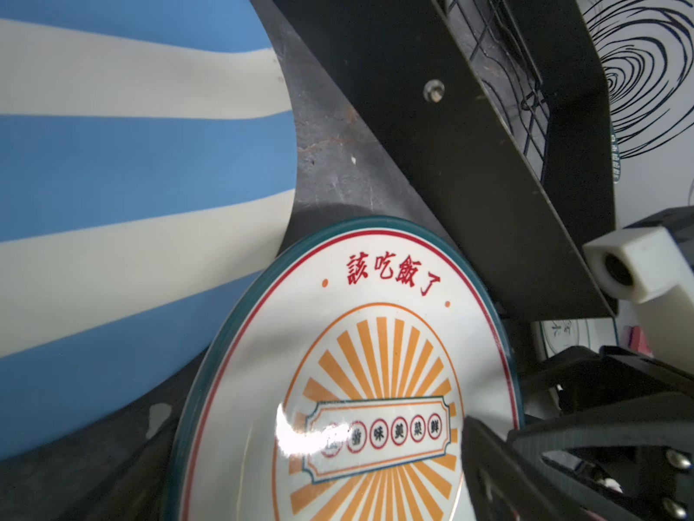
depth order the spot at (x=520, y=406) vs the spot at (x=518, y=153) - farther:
spot at (x=520, y=406)
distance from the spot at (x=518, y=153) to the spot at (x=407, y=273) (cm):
7
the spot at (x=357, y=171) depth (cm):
17
